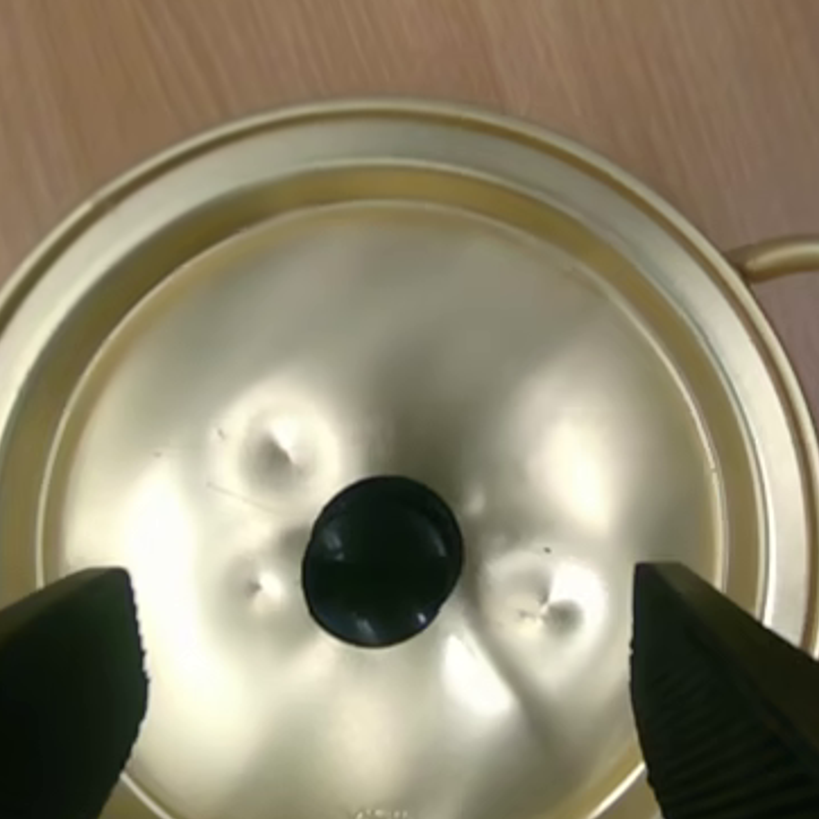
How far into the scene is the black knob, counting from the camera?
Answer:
approx. 6.1 inches
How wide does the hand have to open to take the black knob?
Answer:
approx. 1.1 inches
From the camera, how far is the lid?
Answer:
approx. 7.0 inches
